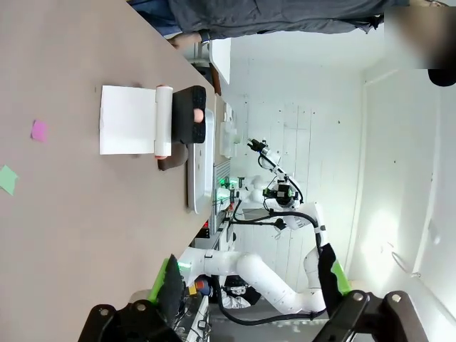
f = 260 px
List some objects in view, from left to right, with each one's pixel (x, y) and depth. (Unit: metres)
- green sticky note: [8, 178], 0.185 m
- pink sticky note: [39, 128], 0.225 m
- white paper roll: [164, 95], 0.375 m
- white tray: [200, 163], 0.965 m

